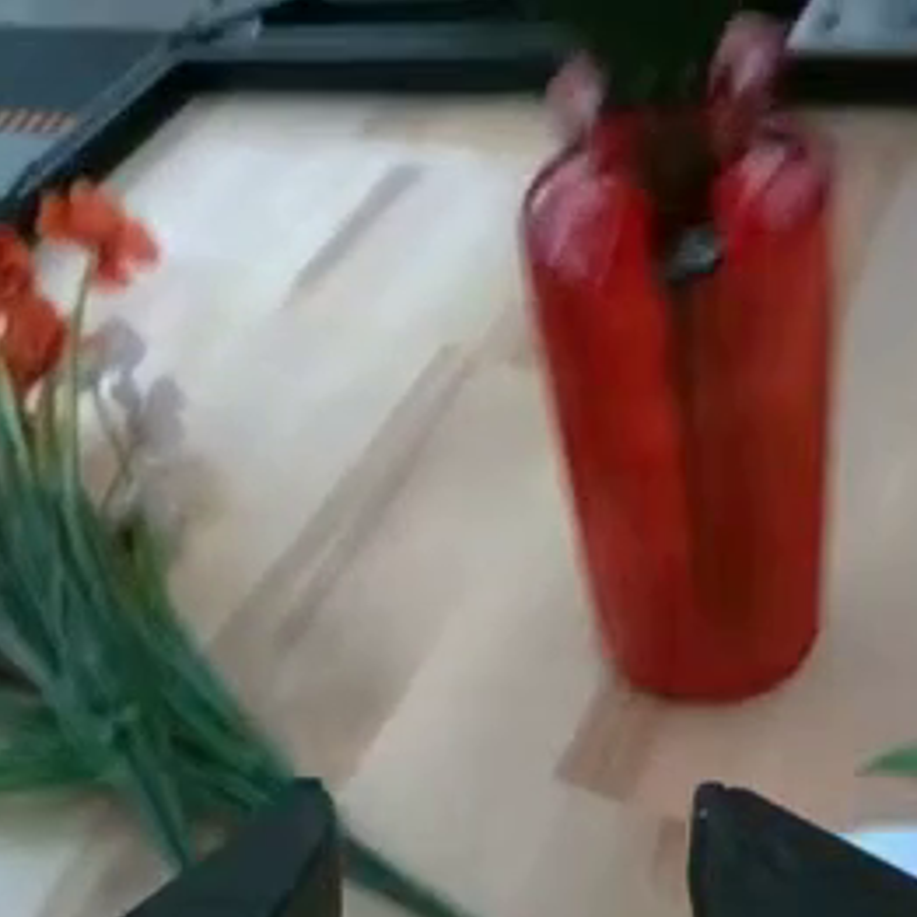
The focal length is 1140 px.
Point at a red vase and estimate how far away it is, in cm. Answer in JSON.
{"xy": [673, 243], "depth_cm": 18.1}
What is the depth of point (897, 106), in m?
0.38
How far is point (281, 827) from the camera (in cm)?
9.5
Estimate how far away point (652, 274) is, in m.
0.18
